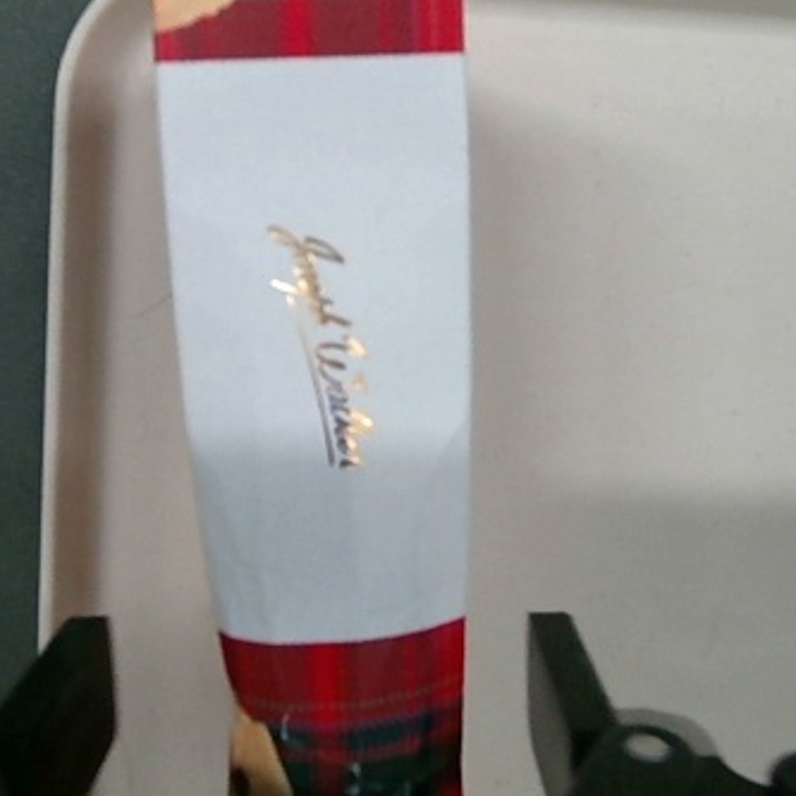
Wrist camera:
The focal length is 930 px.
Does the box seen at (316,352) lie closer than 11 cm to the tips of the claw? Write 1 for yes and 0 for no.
1

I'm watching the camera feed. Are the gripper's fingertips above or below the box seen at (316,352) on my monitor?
below

